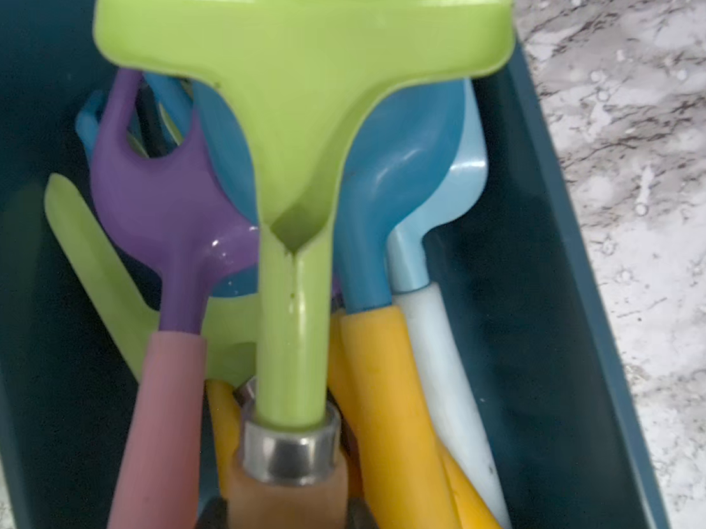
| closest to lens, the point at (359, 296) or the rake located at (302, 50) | rake located at (302, 50) |
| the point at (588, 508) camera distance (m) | 0.128 |
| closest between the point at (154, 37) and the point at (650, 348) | point at (154, 37) |
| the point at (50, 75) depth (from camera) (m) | 0.138 |
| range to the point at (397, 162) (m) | 0.105 |
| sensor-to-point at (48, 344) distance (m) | 0.122 |
